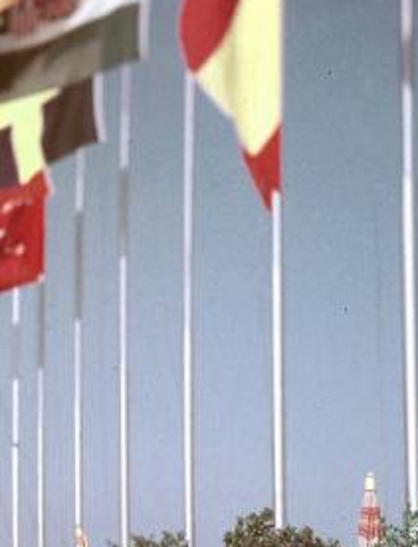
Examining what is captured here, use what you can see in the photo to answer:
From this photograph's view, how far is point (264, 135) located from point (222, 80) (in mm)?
481

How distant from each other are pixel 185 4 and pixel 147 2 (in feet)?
5.44

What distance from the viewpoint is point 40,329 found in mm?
31722

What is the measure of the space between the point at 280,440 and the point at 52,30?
35.2 feet

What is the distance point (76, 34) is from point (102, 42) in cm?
20

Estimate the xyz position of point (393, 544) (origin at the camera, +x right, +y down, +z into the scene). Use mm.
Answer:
(1312, 1924, 11876)

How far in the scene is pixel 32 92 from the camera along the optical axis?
351 inches

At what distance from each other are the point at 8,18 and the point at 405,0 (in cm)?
622

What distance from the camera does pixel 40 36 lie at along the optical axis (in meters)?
8.87

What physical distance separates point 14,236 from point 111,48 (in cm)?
348

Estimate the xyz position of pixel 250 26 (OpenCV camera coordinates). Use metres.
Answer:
(0.24, -1.43, 9.79)

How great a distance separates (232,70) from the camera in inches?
391

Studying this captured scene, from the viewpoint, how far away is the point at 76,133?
9778 millimetres

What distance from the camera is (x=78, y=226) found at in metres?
28.1

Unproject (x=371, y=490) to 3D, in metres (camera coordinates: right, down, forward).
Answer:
(1.97, 2.63, 20.25)

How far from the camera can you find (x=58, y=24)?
8.79 metres

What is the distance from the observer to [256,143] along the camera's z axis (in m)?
10.2

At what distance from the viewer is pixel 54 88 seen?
882 centimetres
